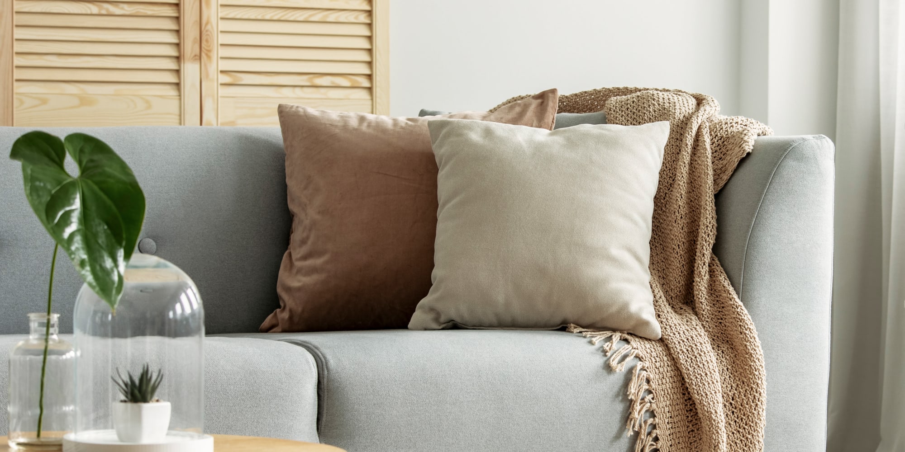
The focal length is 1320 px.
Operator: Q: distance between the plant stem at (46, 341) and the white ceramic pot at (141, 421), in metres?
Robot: 0.20 metres
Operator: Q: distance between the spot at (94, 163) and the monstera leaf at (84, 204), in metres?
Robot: 0.07 metres
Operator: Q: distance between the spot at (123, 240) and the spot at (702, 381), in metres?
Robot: 1.50 metres
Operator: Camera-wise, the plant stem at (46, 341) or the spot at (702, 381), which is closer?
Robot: The plant stem at (46, 341)
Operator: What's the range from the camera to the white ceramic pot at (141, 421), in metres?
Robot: 1.86 metres
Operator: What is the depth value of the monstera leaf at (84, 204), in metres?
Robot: 1.77 metres
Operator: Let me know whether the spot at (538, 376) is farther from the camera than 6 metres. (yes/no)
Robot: No
